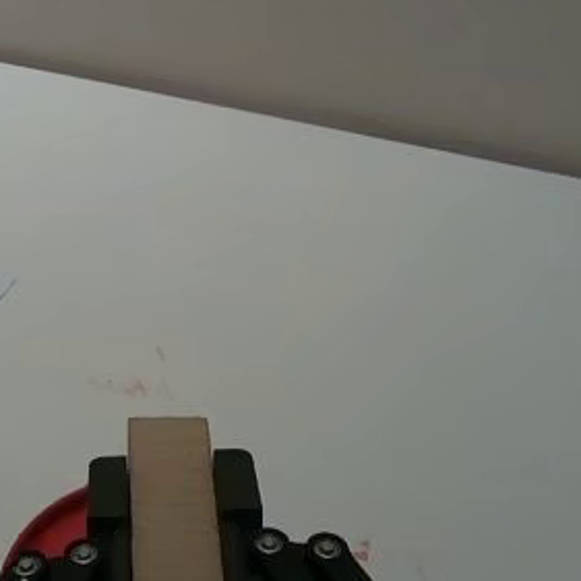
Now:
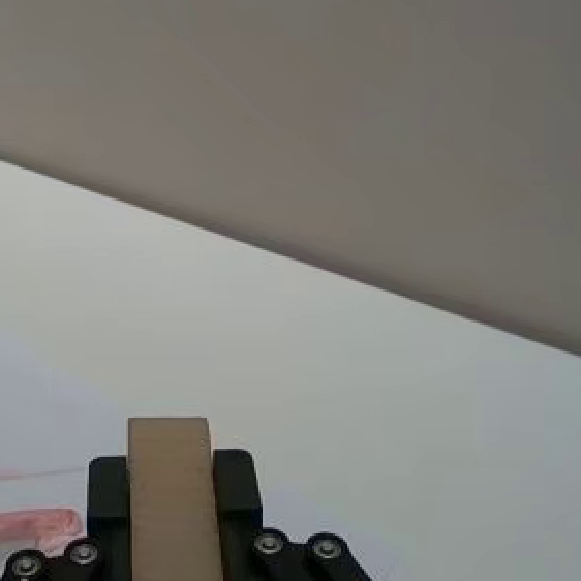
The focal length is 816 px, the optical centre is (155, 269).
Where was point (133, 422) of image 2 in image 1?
moved
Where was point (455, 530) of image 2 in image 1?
[76, 259]
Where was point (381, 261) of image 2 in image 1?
[45, 42]
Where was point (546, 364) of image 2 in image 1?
[197, 116]
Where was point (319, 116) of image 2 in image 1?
out of view
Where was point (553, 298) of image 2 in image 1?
[201, 53]
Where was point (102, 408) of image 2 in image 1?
out of view
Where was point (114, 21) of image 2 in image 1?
out of view
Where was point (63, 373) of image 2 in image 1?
out of view
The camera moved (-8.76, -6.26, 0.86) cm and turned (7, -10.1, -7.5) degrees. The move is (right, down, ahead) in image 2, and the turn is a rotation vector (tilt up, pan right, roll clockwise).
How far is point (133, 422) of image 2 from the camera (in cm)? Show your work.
Same point in image 1: it moved, so can't triangulate
Depth by eye ~ 16.9 cm
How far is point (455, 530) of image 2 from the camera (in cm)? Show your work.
Same point in image 1: (76, 259)
Lens distortion: small
With the camera's turn undone = (76, 259) rotated by (-7, 10.1, 7.5) degrees = (215, 358)
Shift in x = 215 - 455 = -240 px
Pixels from centre = 215 - 155 = 60 px
Depth = (focal length * move right - pixels from centre * move ahead) / shift = (816 * (-8.76) - 60 * 0.86) / (-240) = (-7148.16 - 51.6) / (-240) = -7199.76 / (-240) = 30.0 cm
